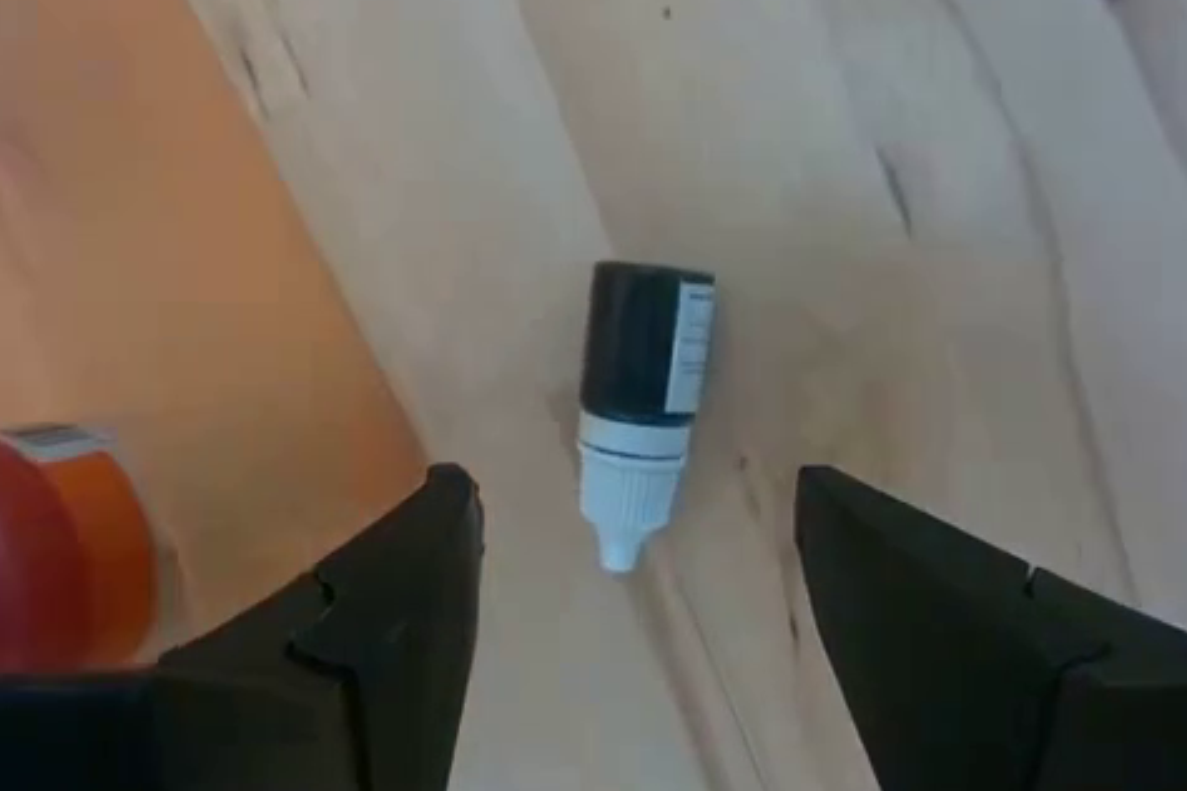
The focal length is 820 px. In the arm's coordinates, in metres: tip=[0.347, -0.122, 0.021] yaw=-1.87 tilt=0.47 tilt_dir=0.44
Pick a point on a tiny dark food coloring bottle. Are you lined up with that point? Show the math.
Tiny dark food coloring bottle: at (641, 392)
Spot straight below the gripper: (667, 479)
Gap right in the picture ~ -0.003 m
Gap up in the picture ~ 0.013 m
Picture right, in the arm's axes = (cos(yaw), sin(yaw)) = (cos(-1.87), sin(-1.87)) = (-0.295, -0.956)
Picture up, in the arm's axes = (-sin(yaw), cos(yaw)) = (0.956, -0.295)
Move = gap right * picture right + gap up * picture up = -0.003 * (-0.295, -0.956) + 0.013 * (0.956, -0.295) = (0.013, -0.001) m
Goal = tip + move = (0.347, -0.122) + (0.013, -0.001) = (0.360, -0.123) m
Distance to move = sqrt(0.013**2 + (-0.001)**2) = 0.013 m
Lined up (within 0.02 m)? 0.013 < 0.02, so yes
